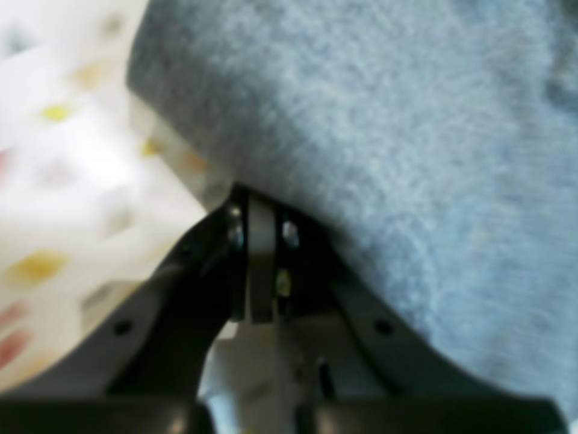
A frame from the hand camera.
- dist the point at 372,334 to the point at 94,61 (millimeters)? No need to be exact. Digits only.
= 120
- Along the viewing direction, how far away is the point at 74,140 (millimeters)? No need to be exact. Digits only.
= 105
- the depth at the point at 118,295 (millimeters)? No need to be exact. Digits only.
= 109
- Of the point at 94,61 and the point at 372,334, which lies nearer to the camera?
= point at 372,334
- What's the camera's distance to the point at 271,242 (millimeters)? No need to be exact. Digits only.
= 94
- Estimate the camera's range to the point at 118,134. (in millimeters) No need to be exact. Digits only.
= 109
- Is the gap between the camera and the point at 5,21 smaller than 40 mm? Return a boolean.
= False
